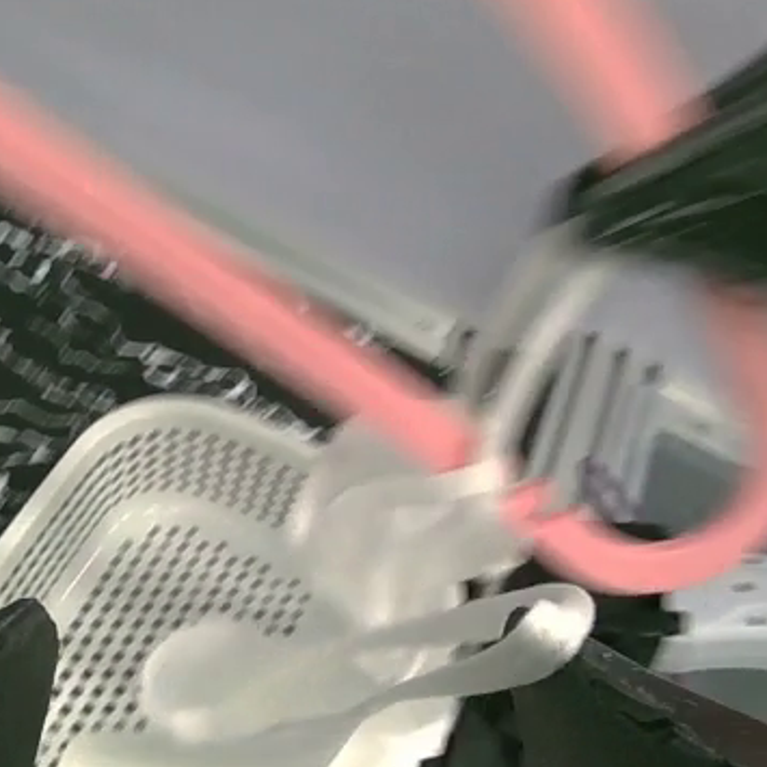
### Quick one: fingertip distance to the basket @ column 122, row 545 (cm)? A rough figure will do.
~41 centimetres

